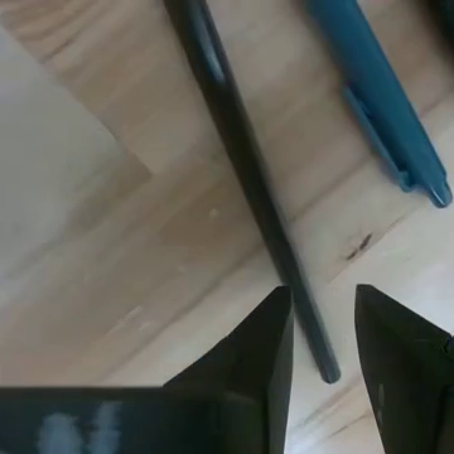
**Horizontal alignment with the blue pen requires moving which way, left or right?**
Right, as far as I can tell.

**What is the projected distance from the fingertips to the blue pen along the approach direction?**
0.7 cm along the approach axis.

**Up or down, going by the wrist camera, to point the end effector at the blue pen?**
Camera frame says up.

